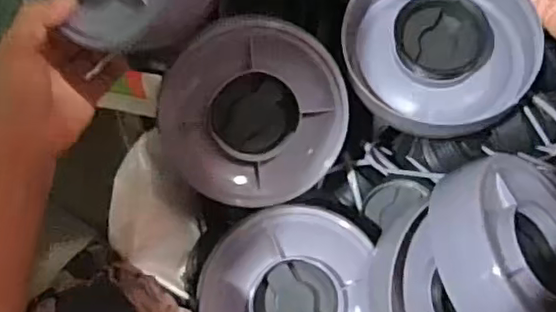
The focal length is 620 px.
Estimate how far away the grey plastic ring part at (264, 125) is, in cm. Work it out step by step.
Edges: (156, 113), (349, 113)
True size ≈ 16.2 cm
Size in pixels = 349 - 156 = 193 px
Depth = focal length * true size / size in pixels = 620 * 16.2 / 193 = 52.0 cm
